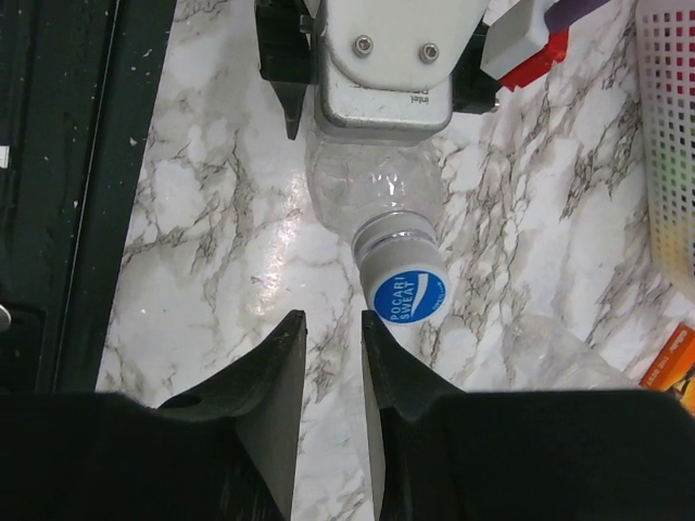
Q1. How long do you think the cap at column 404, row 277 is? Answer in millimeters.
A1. Approx. 39 millimeters.

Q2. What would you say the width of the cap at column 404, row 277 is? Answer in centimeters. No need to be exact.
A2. Approx. 3 centimeters.

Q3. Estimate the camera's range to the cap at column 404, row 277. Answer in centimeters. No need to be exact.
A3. Approx. 14 centimeters.

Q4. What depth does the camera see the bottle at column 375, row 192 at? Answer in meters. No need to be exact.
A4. Approx. 0.16 meters.

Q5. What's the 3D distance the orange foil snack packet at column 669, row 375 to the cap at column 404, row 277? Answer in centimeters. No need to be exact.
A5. Approx. 55 centimeters.

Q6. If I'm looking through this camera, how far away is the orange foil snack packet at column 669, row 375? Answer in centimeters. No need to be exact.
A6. Approx. 51 centimeters.

